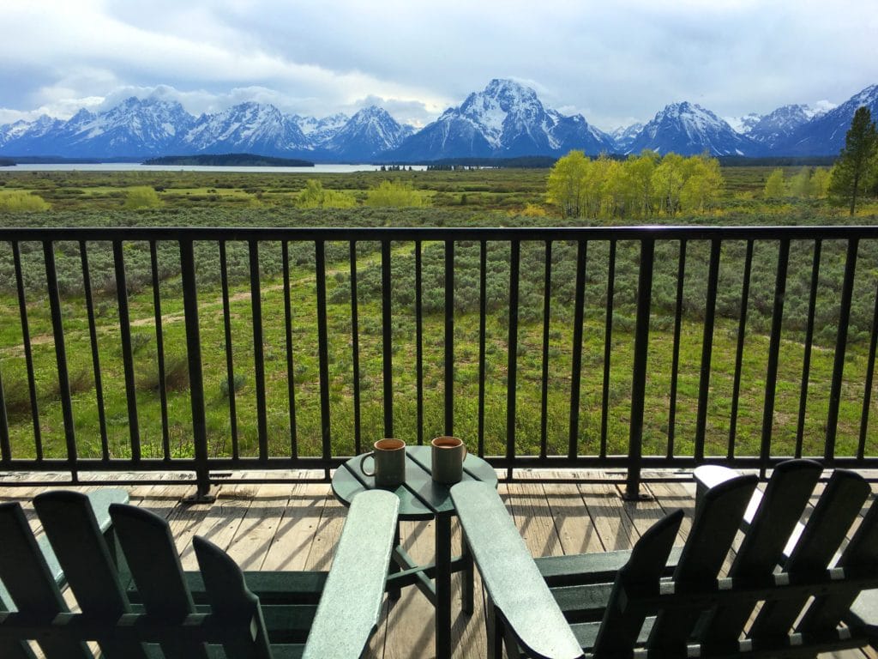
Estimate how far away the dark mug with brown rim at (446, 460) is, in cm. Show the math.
Endpoints: (448, 436), (448, 485)
Physical span ≈ 13.4 cm
Span in the image = 485 − 436 = 49 px
Focal length ≈ 660 px
Distance from the camera = focal length × physical span / span in the image = 660 × 13.4 / 49 = 180.5 cm
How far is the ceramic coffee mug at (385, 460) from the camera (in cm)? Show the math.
Endpoints: (384, 438), (384, 489)
Physical span ≈ 13.7 cm
Span in the image = 489 − 438 = 51 px
Distance from the camera = focal length × physical span / span in the image = 660 × 13.7 / 51 = 177.3 cm
